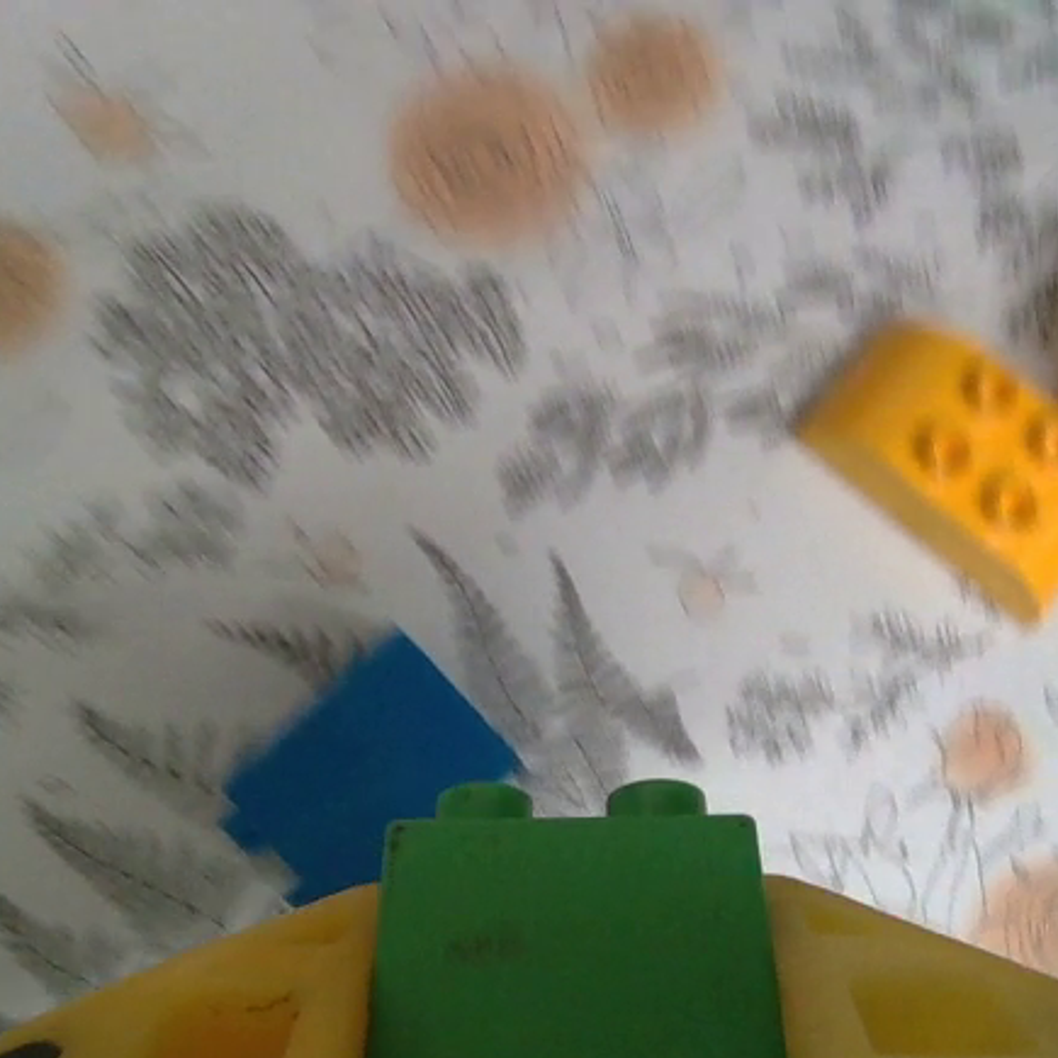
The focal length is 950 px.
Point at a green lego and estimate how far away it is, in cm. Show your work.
Pixel: (577, 991)
Edge pixels: (375, 974), (774, 974)
Apparent size = 774 - 375 = 399 px
Actual size ~ 3.2 cm
Depth = focal length * actual size / apparent size = 950 * 3.2 / 399 = 7.6 cm
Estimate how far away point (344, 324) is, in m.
0.195
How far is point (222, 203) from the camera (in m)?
0.197
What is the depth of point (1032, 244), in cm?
20.9
